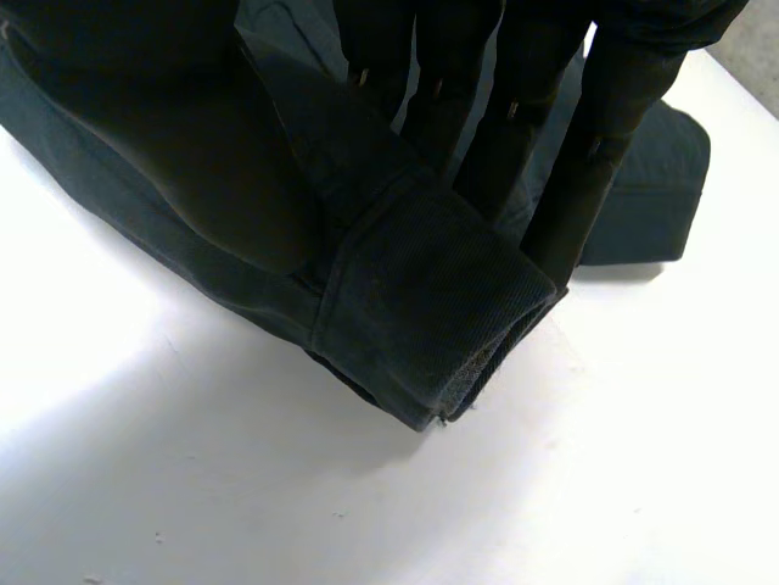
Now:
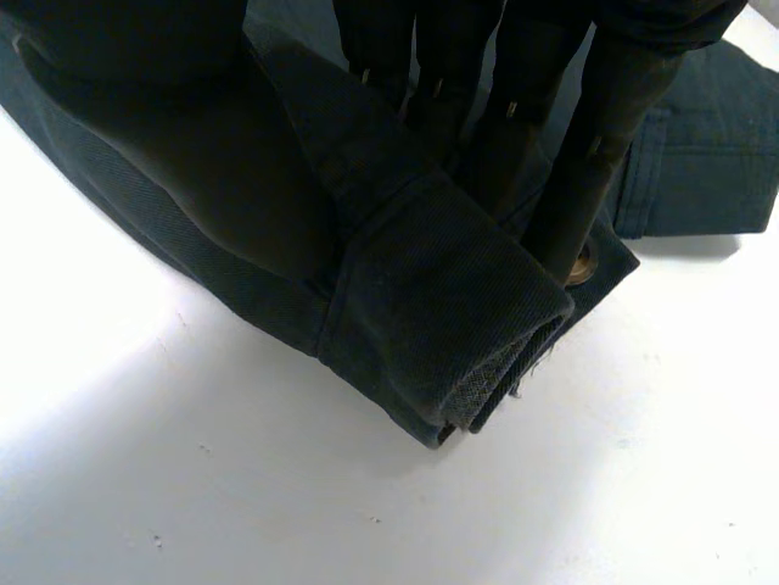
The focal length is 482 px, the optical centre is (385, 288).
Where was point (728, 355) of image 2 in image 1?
[644, 367]
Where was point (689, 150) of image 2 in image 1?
[614, 191]
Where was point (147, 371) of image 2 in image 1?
[146, 390]
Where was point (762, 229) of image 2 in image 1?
[678, 257]
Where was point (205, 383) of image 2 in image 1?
[196, 400]
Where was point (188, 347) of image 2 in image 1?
[181, 370]
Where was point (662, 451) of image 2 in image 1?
[584, 451]
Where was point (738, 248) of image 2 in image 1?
[657, 274]
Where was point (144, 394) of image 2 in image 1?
[143, 411]
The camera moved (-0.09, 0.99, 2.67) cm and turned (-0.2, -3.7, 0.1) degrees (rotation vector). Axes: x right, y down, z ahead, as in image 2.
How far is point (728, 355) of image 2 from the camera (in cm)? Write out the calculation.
Match in image 1: (644, 367)
Lens distortion: small
Corrected for the turn = (644, 367) rotated by (0.2, 3.7, -0.1) degrees = (686, 368)
Disparity in x = 686 − 728 = -42 px
Pixels from centre = 686 − 385 = 301 px
Depth = (focal length × move right − pixels from centre × move ahead) / disparity = (482 × (-0.09) − 301 × 2.67) / (-42) = (-43.38 − 803.67) / (-42) = -847.05 / (-42) = 20.2 cm
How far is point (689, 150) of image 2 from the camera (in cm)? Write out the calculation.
Match in image 1: (614, 191)
Lens distortion: small
Corrected for the turn = (614, 191) rotated by (0.2, 3.7, -0.1) degrees = (653, 185)
Disparity in x = 653 − 689 = -36 px
Pixels from centre = 653 − 385 = 268 px
Depth = (focal length × move right − pixels from centre × move ahead) / disparity = (482 × (-0.09) − 268 × 2.67) / (-36) = (-43.38 − 715.56) / (-36) = -758.94 / (-36) = 21.1 cm
